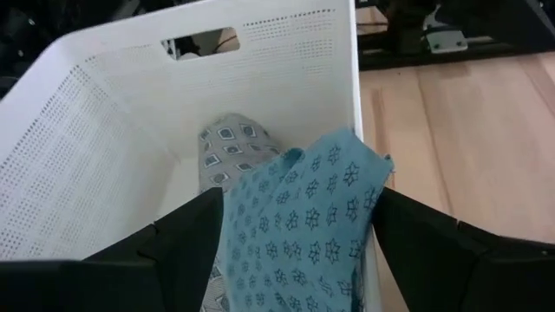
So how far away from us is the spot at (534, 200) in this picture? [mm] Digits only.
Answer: 301
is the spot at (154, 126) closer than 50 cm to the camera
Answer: Yes.
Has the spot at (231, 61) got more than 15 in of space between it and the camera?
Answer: No.
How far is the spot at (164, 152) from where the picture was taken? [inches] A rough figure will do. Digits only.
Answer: 16
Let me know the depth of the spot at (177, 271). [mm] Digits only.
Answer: 68
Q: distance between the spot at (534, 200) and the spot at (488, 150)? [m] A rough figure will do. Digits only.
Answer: 0.07
